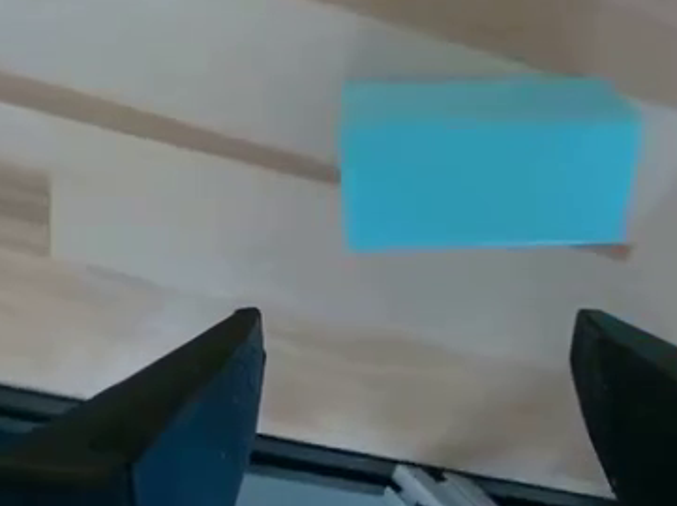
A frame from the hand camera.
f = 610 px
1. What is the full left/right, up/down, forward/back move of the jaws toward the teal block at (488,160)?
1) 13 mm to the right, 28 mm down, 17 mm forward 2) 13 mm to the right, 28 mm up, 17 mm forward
2)
